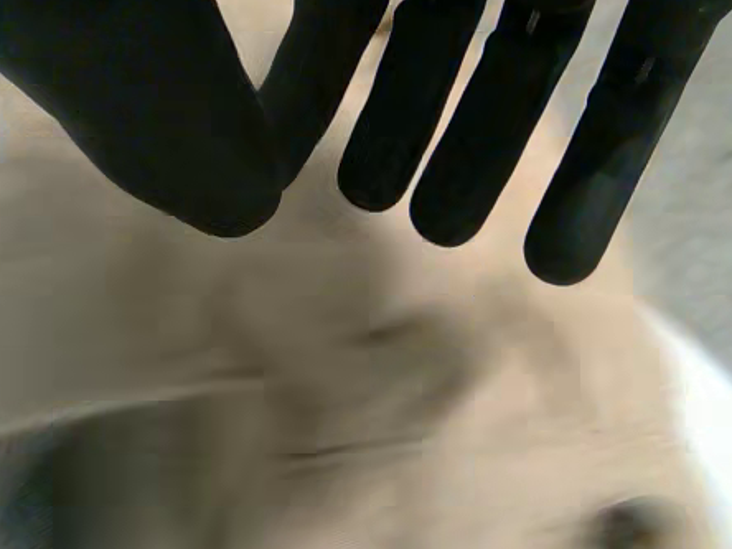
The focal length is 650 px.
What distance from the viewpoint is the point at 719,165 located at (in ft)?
2.010

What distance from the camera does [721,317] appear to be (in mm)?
624

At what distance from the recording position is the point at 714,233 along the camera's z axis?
62.0 cm

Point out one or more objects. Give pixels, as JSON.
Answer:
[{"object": "dark button", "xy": [632, 544]}, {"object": "tan cloth", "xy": [335, 416]}]

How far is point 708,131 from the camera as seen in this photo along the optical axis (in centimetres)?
61.5

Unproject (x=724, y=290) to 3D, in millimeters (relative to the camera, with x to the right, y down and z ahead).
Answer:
(343, 16, 620)

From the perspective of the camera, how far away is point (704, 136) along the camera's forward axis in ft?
2.024

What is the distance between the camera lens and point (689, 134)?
2.046 feet

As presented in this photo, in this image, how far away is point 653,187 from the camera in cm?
64.4

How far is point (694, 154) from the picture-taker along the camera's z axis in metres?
0.623
